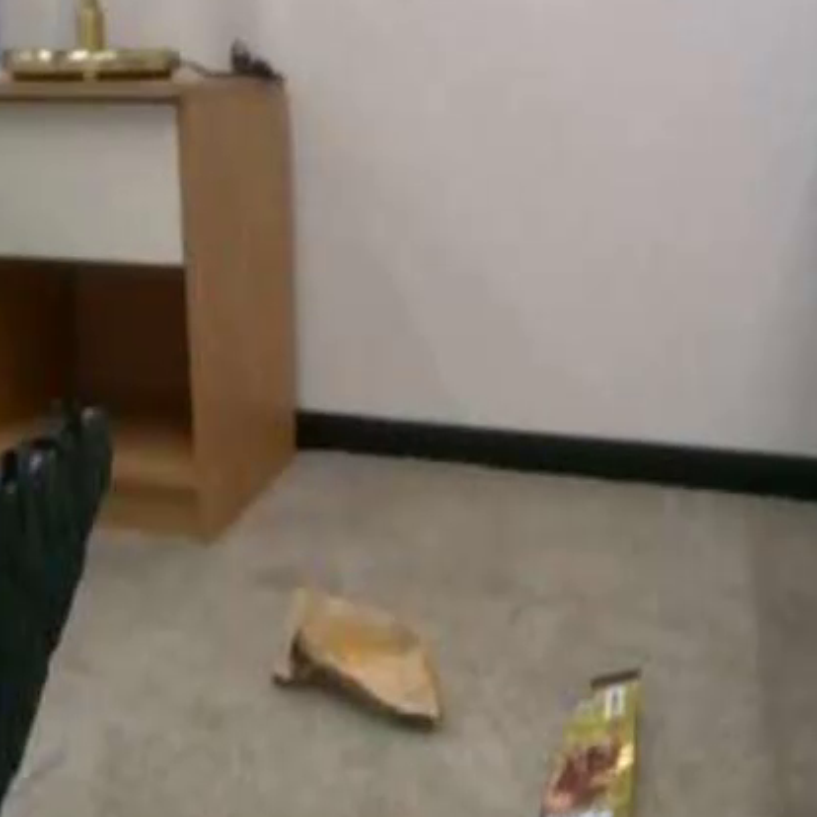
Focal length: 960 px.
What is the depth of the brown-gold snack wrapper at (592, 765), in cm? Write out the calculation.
True size: about 7.1 cm
Edges: (553, 763), (634, 769)
Size in the image = sqrt((634 - 553)^2 + (769 - 763)^2) = 81 px
Distance = focal length * true size / size in the image = 960 * 7.1 / 81 = 84.1 cm
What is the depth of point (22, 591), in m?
0.10
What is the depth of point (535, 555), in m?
1.24
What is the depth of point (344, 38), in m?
1.43
